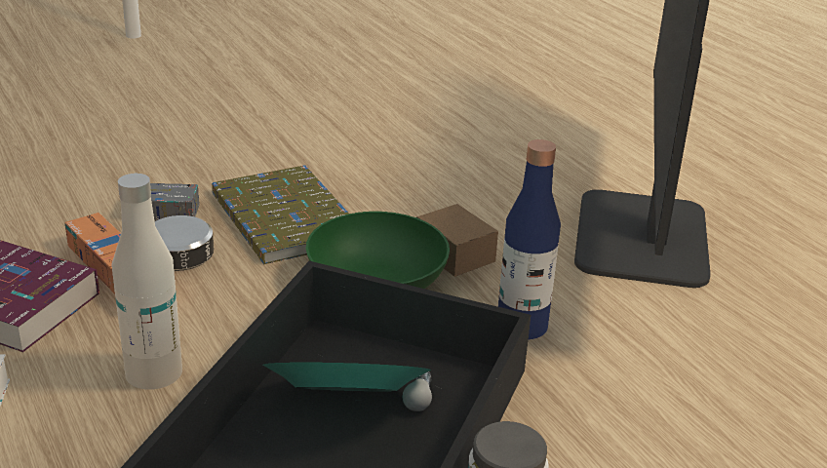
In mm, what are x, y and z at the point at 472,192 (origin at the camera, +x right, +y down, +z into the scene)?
(84, -59, 1523)

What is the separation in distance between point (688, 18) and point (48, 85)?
113.4 centimetres

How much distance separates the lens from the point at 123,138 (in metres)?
1.629

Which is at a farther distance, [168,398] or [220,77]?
[220,77]

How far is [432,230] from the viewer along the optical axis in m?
1.331

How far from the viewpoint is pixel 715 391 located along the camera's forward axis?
3.781 feet

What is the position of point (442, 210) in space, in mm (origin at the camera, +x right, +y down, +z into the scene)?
(37, -31, 1379)

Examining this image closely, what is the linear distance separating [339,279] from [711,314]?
0.450 m

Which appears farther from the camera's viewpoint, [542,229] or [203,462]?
[542,229]

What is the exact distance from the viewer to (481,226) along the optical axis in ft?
4.417

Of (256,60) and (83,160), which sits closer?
(83,160)

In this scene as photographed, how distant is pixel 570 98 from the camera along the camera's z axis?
1.830 meters

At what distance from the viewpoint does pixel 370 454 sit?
3.416ft

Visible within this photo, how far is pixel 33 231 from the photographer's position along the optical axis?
138.4 centimetres

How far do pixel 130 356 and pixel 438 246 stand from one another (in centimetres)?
40.4

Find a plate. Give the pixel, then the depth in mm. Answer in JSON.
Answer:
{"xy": [346, 375], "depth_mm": 1005}

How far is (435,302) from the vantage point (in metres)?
1.159

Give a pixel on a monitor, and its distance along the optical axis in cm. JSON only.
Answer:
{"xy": [628, 215], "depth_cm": 146.1}

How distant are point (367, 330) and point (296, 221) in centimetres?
24.5
